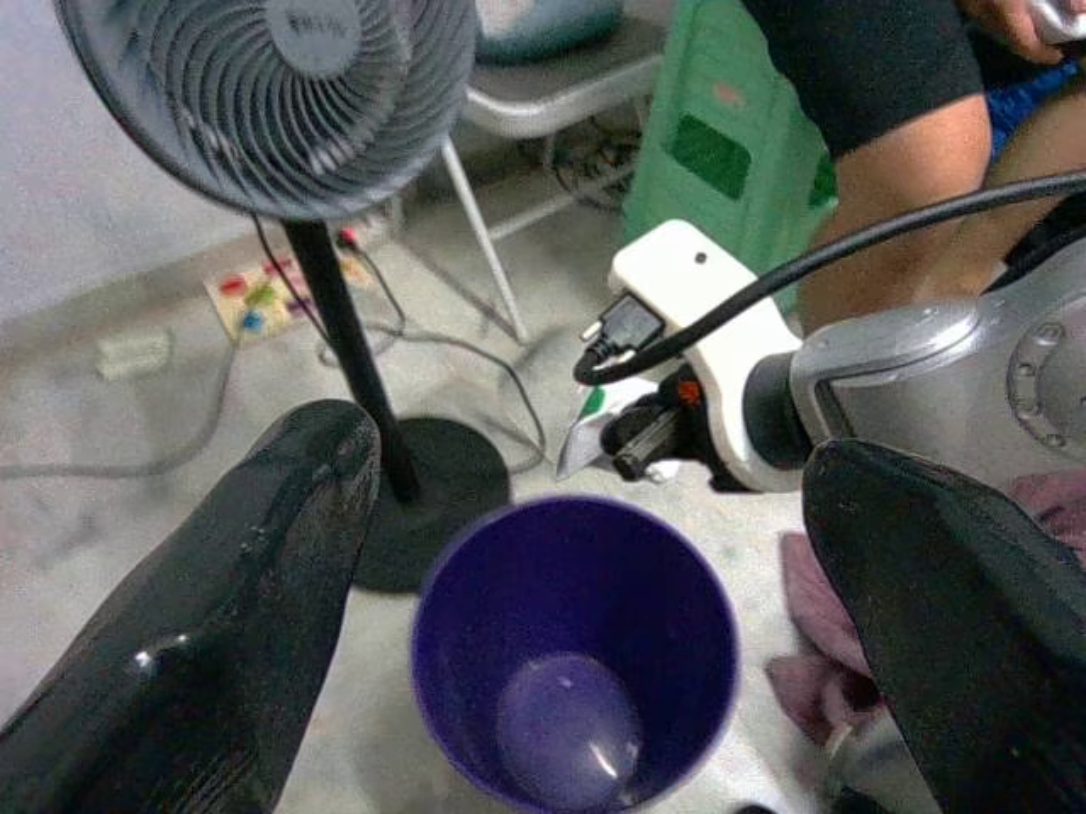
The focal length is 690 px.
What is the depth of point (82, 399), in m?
1.06
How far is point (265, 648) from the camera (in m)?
0.06
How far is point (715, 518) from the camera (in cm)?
93.3
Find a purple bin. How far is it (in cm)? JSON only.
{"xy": [576, 652], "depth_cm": 80.7}
